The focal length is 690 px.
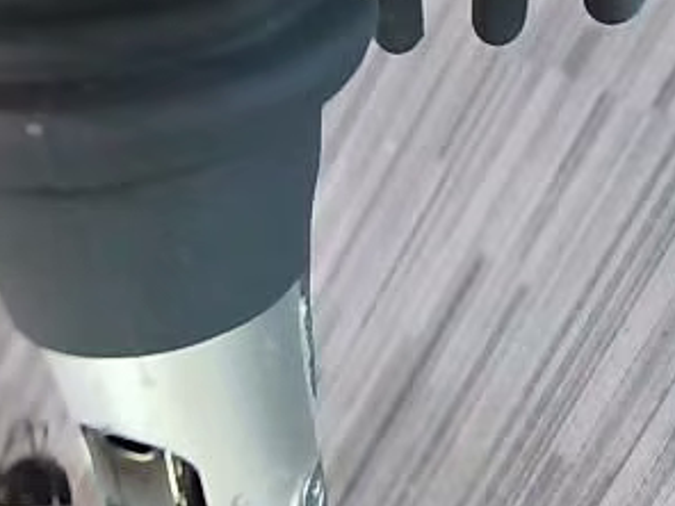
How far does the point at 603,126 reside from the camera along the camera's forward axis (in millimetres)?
679

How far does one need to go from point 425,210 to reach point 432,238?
0.036 meters

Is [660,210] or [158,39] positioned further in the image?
[660,210]

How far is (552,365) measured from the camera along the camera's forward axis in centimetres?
68.8

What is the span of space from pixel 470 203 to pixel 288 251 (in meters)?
0.722

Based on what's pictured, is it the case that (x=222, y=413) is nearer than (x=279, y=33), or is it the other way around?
(x=279, y=33)

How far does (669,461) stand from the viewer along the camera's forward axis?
61.0 centimetres

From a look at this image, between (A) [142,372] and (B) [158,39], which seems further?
(A) [142,372]

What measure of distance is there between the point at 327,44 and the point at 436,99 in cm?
80.6

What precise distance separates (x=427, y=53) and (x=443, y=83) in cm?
5.2

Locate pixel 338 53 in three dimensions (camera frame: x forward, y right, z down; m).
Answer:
(0.066, 0.000, -0.020)

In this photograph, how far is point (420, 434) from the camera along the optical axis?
0.786m

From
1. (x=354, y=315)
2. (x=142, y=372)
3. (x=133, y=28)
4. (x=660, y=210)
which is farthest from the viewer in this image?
(x=354, y=315)

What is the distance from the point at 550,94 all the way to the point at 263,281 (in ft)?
2.346

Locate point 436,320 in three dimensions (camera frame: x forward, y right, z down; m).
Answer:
(0.792, 0.114, 0.075)

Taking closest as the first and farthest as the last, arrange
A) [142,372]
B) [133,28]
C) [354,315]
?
[133,28]
[142,372]
[354,315]

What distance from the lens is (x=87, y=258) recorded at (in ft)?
0.221

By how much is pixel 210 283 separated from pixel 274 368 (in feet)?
0.053

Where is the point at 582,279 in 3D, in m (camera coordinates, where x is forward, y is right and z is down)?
(0.676, 0.244, 0.026)

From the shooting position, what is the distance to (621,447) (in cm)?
63.7

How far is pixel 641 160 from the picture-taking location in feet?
2.127

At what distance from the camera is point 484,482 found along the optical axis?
28.49 inches

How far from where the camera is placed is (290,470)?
92mm
